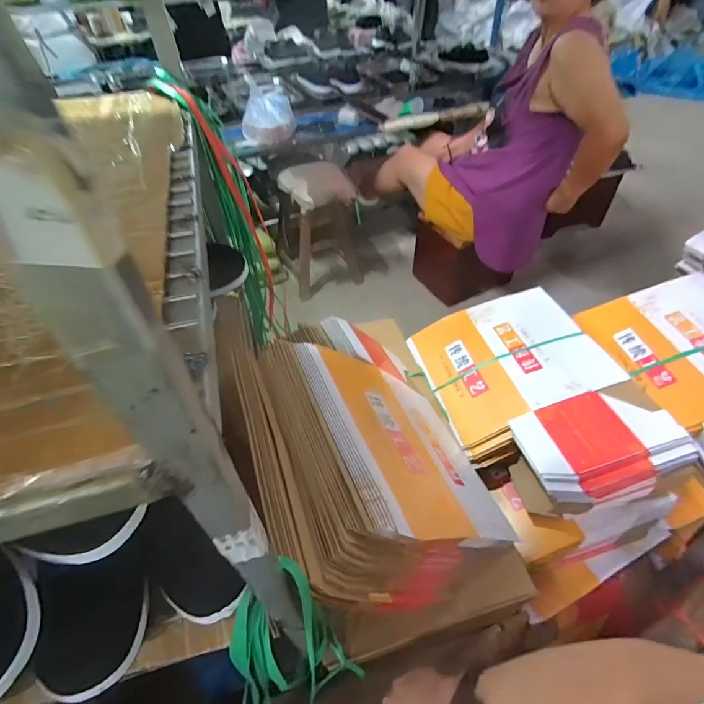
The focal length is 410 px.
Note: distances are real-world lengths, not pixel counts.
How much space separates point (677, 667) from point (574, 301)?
5.276ft

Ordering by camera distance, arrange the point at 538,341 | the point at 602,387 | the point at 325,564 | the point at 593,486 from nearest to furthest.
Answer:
the point at 325,564
the point at 593,486
the point at 602,387
the point at 538,341

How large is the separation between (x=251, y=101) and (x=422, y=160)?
0.675 meters

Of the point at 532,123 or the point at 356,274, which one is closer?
the point at 532,123

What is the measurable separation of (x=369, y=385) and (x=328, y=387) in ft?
0.306

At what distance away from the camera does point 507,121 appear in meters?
1.274

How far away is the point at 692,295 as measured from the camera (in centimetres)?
87.1

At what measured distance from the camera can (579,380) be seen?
0.738m

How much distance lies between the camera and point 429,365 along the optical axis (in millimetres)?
872

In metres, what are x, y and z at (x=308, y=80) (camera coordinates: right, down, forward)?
(-0.193, -1.198, 1.795)

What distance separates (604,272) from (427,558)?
5.617 ft

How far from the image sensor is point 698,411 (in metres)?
0.778

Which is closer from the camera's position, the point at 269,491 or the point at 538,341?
the point at 269,491

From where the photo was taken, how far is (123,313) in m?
0.099

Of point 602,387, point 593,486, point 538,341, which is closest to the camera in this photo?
point 593,486

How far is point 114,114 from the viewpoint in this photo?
0.418 m

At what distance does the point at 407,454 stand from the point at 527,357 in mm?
414

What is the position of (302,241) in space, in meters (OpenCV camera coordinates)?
(-0.197, -0.443, 1.630)

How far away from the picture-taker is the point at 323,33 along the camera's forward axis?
7.422ft

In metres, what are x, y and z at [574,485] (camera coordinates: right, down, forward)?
(0.340, 0.204, 0.622)

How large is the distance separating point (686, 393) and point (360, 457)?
2.416ft

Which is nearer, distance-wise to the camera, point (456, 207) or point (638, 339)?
point (638, 339)

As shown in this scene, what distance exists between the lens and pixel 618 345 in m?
0.860
